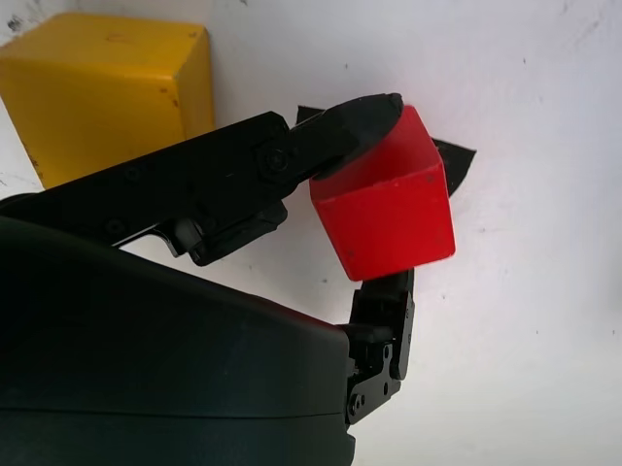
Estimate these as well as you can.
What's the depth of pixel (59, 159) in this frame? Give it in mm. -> Roughly 118 millimeters.
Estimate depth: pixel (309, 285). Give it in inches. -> About 9.4 inches from the camera.
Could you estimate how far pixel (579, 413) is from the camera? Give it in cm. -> Depth: 40.5 centimeters.
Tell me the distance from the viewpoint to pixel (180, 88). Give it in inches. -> Looks like 4.3 inches.
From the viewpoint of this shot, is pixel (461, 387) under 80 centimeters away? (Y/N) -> Y
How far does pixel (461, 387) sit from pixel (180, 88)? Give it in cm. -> 34.9 centimeters or so.
